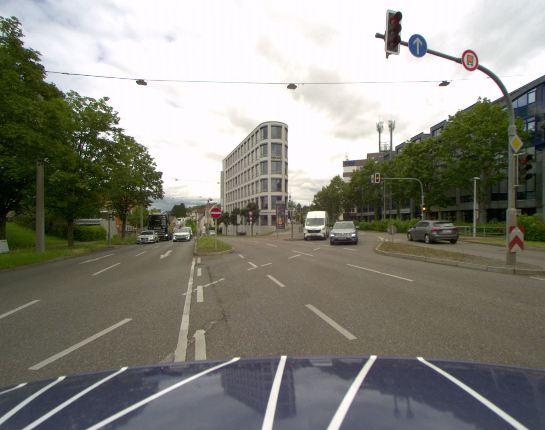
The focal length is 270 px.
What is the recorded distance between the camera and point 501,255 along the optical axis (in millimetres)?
11081

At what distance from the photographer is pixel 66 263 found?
44.0ft

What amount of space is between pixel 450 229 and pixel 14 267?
21320mm

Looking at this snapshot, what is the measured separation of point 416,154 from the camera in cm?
3785

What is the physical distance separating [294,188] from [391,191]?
1878cm

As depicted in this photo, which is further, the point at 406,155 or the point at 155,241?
the point at 406,155

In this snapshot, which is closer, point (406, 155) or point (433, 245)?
point (433, 245)

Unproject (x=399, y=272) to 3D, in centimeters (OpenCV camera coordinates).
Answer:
(406, 182, 815)

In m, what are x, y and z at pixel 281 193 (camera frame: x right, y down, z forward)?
(2.00, -4.22, 51.61)

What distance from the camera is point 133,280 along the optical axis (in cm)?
838

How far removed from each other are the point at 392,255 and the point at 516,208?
27.9m

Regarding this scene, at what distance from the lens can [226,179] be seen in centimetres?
8097

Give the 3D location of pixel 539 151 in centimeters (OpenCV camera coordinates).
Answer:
(3028, -718, 2878)

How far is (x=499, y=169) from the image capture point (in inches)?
1082

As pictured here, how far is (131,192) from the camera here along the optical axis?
2864 cm

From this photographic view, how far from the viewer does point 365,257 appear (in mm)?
11836

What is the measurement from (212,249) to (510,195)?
36.3 metres

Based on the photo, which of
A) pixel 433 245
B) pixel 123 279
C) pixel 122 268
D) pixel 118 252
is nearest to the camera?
pixel 123 279

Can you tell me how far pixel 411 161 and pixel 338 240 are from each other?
2489 centimetres

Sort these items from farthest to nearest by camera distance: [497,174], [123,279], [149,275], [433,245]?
1. [497,174]
2. [433,245]
3. [149,275]
4. [123,279]

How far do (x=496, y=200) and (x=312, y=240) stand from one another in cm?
2534

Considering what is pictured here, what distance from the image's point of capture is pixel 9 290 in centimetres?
772
